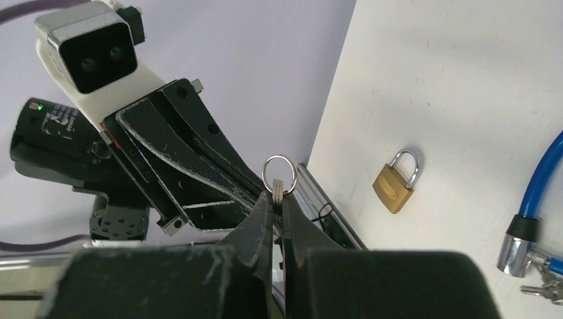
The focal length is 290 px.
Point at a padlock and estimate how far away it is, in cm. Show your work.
Position in the image: (392, 187)
Endpoints: (382, 203), (416, 152)
Apparent size = sqrt((416 - 382)**2 + (203 - 152)**2) = 61 px
True size ~ 10.0 cm
Distance from the camera = focal length * true size / apparent size = 290 * 10.0 / 61 = 47.5 cm
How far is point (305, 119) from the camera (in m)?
0.770
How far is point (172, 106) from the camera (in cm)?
19.7
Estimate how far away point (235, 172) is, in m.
0.188
